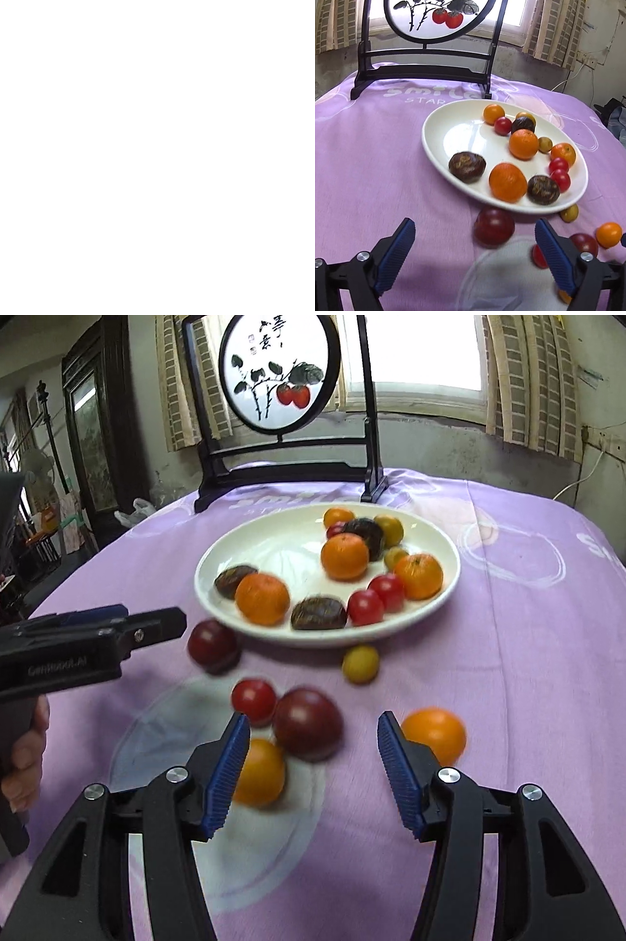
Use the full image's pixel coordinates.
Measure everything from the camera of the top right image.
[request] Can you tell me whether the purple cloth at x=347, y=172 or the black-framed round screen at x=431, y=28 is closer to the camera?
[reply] The purple cloth.
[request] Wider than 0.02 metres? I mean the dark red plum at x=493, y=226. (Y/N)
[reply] Y.
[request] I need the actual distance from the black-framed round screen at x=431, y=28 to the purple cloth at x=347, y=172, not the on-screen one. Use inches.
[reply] 14.5 inches.
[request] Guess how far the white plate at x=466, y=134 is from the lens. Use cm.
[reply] 27.7 centimetres.
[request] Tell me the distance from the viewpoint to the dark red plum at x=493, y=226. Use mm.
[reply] 150 millimetres.
